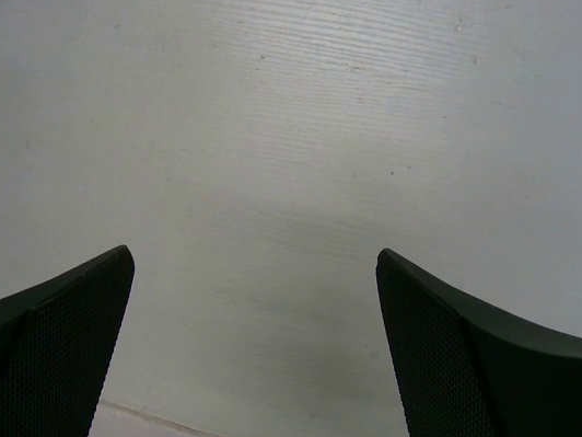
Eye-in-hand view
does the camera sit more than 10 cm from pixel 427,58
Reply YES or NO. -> YES
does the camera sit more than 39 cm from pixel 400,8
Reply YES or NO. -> NO
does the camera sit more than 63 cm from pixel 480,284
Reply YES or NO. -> NO
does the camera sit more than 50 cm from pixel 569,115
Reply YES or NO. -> NO
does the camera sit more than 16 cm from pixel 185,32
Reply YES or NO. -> YES
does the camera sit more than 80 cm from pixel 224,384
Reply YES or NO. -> NO
